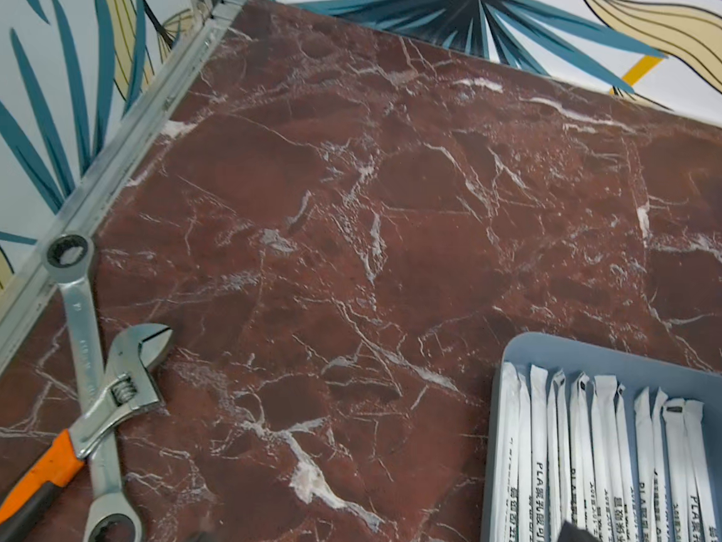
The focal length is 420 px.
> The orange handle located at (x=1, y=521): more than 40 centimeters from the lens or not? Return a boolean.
false
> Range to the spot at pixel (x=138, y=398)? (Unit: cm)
Somewhere near 27.7 centimeters.
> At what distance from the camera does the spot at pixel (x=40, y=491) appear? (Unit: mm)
I'd estimate 253 millimeters.
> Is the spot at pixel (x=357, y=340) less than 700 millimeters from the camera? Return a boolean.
true
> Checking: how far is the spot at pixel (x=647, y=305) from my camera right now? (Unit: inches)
The spot at pixel (x=647, y=305) sits about 13.8 inches away.
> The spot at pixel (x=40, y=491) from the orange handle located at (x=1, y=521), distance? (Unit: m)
I'd say 0.022 meters.
